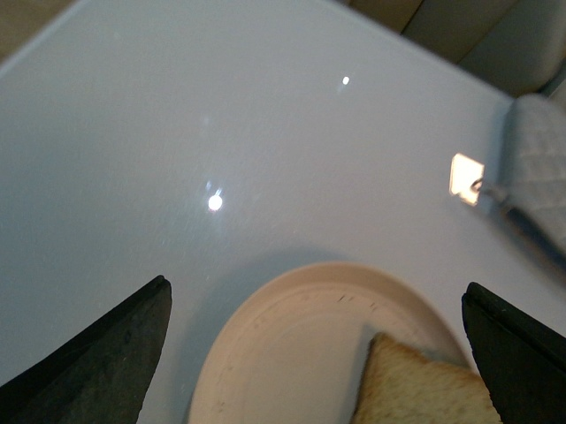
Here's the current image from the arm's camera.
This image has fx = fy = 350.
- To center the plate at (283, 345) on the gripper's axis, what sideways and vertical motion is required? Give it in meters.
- 0.008 m to the left, 0.145 m down
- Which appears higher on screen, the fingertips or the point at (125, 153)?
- the point at (125, 153)
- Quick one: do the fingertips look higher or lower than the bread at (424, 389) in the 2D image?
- higher
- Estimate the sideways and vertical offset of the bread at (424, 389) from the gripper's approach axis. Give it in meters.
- 0.093 m to the right, 0.162 m down
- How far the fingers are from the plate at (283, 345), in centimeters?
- 17.7 cm
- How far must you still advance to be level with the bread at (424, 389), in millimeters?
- 77 mm
